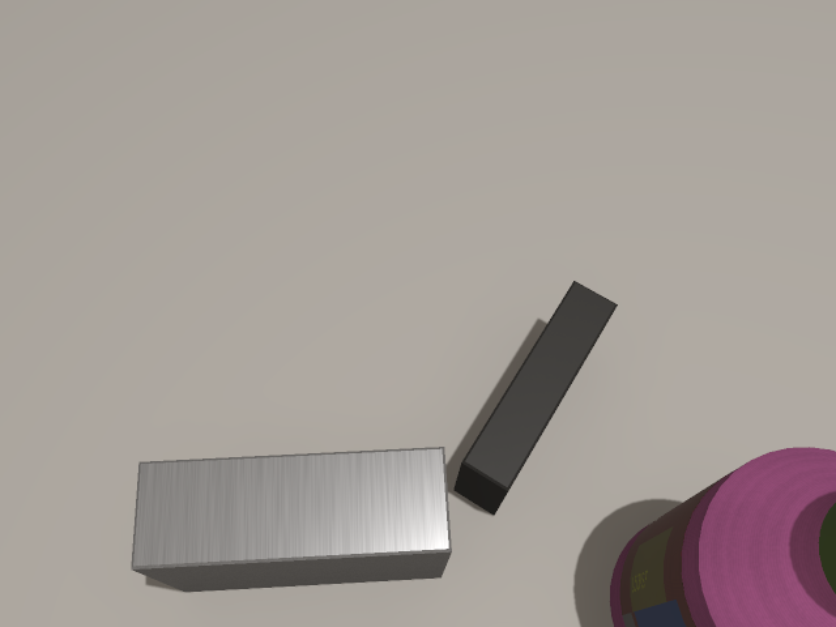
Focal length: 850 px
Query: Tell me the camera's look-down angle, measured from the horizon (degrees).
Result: 67°
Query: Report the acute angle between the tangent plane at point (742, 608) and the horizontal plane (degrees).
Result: 56°
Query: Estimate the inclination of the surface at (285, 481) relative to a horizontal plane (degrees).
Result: 0°
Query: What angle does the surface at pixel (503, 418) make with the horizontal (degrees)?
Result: 0°
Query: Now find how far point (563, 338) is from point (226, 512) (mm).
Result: 121 millimeters
